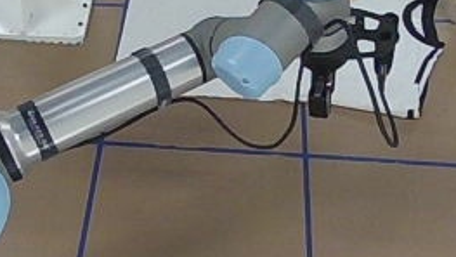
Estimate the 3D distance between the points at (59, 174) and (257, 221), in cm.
38.3
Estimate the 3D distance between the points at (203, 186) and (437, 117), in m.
0.51
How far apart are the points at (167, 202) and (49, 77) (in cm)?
39.8
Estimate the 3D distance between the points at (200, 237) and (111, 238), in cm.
15.7
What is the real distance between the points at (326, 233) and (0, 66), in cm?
76.6
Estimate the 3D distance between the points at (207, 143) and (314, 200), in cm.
23.7
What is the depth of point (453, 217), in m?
1.16
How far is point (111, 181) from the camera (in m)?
1.20
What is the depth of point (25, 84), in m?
1.34
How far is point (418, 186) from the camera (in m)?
1.20
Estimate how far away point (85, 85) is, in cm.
80.4
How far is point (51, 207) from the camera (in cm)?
117.3
